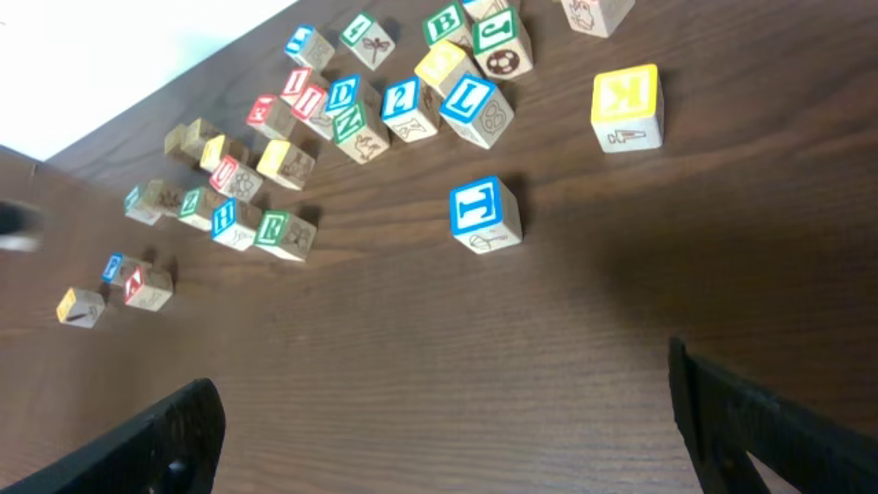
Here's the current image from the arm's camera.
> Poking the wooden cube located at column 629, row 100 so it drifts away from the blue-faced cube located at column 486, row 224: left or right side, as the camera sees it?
Left.
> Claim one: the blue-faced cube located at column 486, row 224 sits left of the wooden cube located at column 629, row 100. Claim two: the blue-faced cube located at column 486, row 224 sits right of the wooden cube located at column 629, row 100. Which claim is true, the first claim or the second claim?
The first claim.
